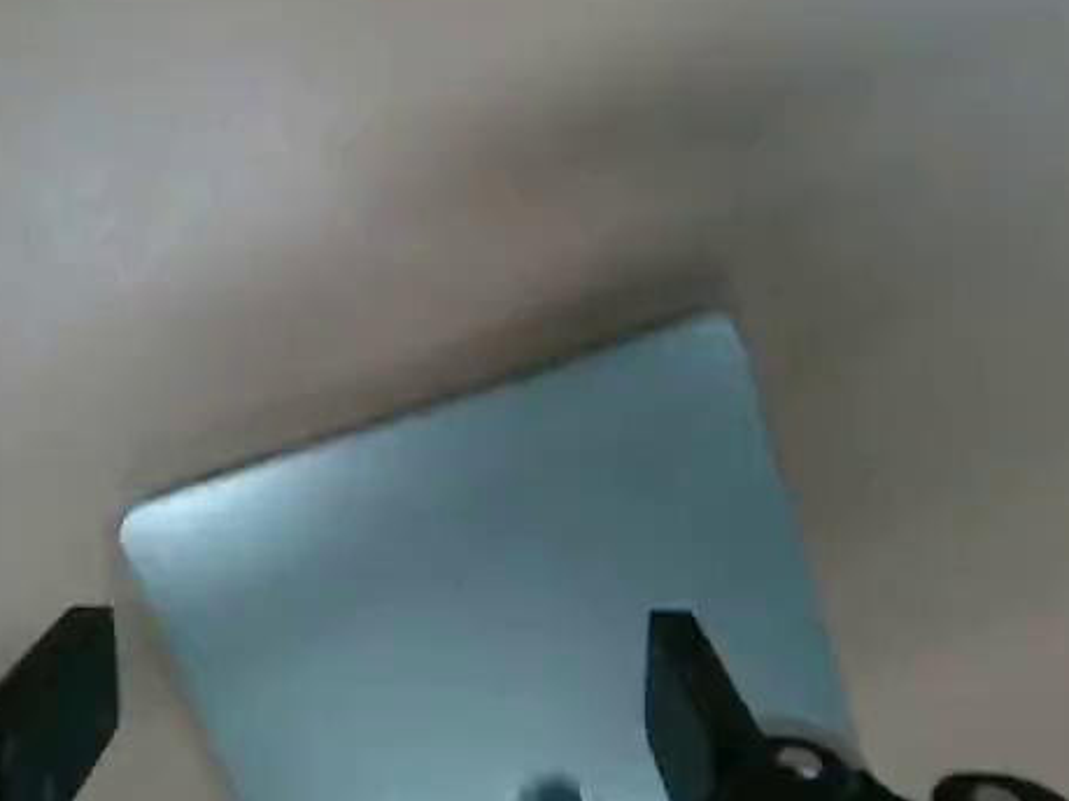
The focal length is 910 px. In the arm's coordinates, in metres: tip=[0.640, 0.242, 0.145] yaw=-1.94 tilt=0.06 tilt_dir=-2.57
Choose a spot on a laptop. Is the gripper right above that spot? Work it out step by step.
Laptop: at (401, 608)
Going straight down, the gripper lands at: (396, 414)
Offset right in the picture ~ 0.002 m
Offset up in the picture ~ -0.068 m
Picture right, in the arm's axes = (cos(yaw), sin(yaw)) = (cos(-1.94), sin(-1.94)) = (-0.361, -0.933)
Picture up, in the arm's axes = (-sin(yaw), cos(yaw)) = (0.933, -0.361)
Move = offset right * picture right + offset up * picture up = 0.002 * (-0.361, -0.933) + (-0.068) * (0.933, -0.361) = (-0.064, 0.023) m
New position = tip + move = (0.640, 0.242) + (-0.064, 0.023) = (0.576, 0.265) m
Length of the move = sqrt((-0.064)**2 + 0.023**2) = 0.068 m
Lined up (within 0.02 m)? 0.068 >= 0.02, so no
